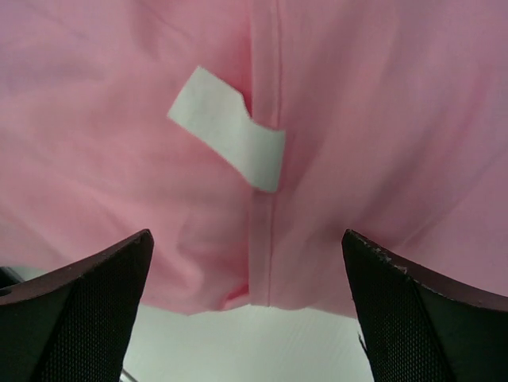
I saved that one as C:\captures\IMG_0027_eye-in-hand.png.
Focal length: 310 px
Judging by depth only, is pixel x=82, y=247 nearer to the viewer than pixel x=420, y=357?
no
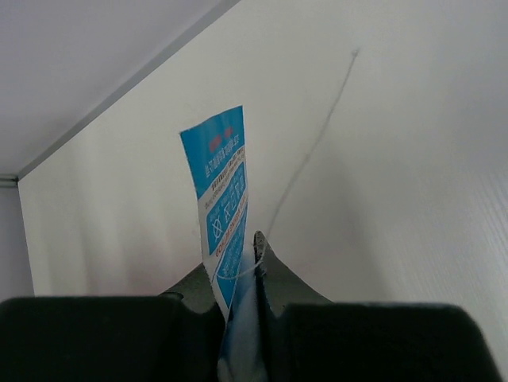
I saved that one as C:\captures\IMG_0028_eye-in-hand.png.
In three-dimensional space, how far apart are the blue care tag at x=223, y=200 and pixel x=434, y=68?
The distance is about 31.2 cm.
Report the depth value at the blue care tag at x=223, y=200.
7.7 cm, roughly.
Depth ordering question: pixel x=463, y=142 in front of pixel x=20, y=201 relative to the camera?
yes
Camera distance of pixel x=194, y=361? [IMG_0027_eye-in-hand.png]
It's 36.9 cm away.
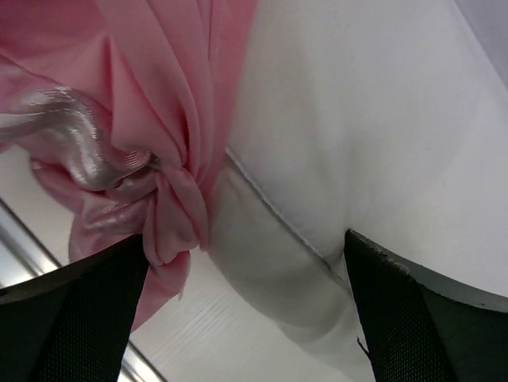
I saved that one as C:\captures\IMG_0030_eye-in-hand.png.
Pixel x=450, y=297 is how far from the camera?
7.6 cm, roughly.
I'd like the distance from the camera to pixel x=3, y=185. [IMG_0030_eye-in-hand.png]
It's 27.3 cm away.
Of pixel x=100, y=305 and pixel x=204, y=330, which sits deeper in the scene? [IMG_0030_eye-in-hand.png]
Pixel x=204, y=330, I'd say.
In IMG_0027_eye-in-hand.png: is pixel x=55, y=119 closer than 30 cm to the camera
yes
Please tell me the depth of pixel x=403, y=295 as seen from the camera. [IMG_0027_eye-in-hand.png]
9.1 cm.
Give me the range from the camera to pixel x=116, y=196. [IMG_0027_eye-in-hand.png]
Looks like 18.8 cm.
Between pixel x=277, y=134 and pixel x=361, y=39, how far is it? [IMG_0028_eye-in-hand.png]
I get 13.9 cm.
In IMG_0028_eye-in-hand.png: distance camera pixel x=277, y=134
Approximately 38.9 cm.
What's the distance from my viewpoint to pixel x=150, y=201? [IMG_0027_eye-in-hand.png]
18.0 cm from the camera.
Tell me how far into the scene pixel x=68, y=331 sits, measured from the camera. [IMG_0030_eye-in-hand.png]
8.2 cm from the camera.
